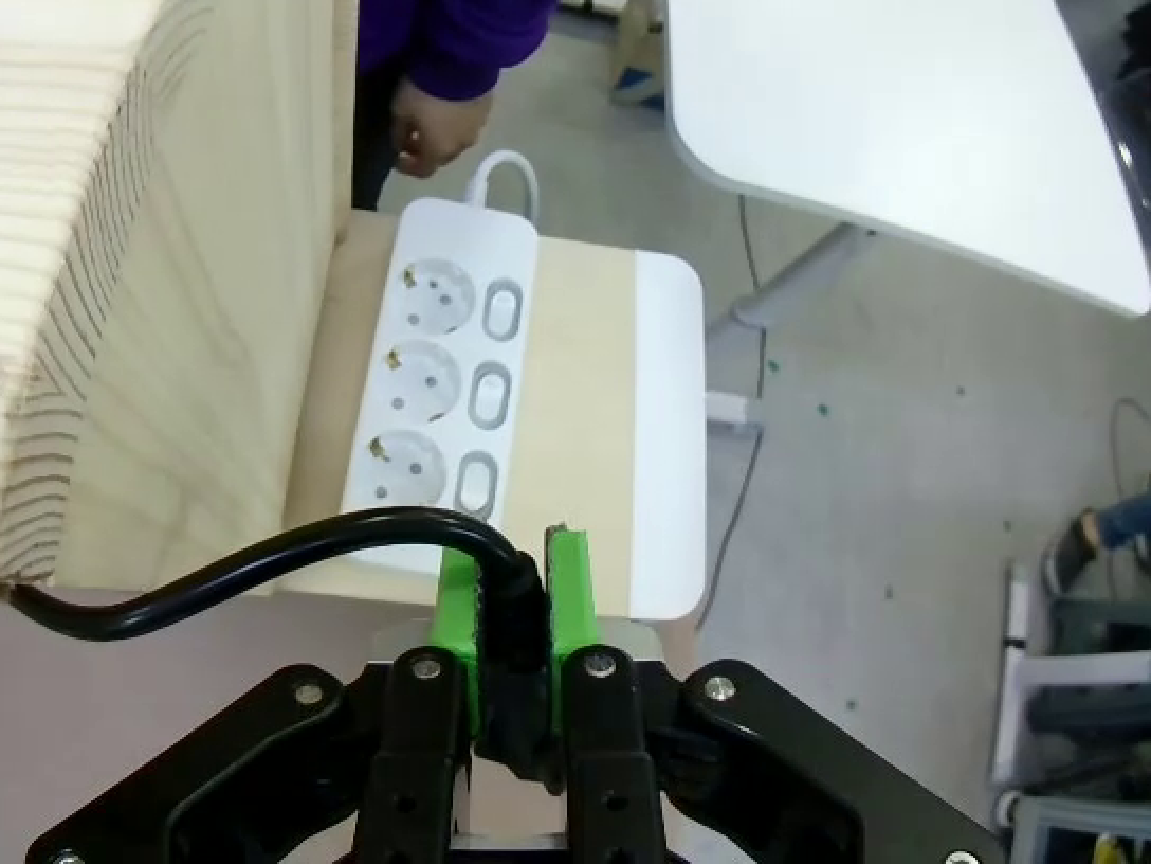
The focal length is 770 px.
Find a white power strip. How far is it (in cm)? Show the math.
Position in the image: (445, 365)
Edges: (371, 351), (522, 373)
Apparent span = √((522 − 371)² + (373 − 351)²) = 153 px
True span ≈ 7.1 cm
Distance from the camera = focal length × true span / apparent span = 770 × 7.1 / 153 = 35.7 cm
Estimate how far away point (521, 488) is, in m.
0.38
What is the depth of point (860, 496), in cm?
148.1
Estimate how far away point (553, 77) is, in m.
1.68
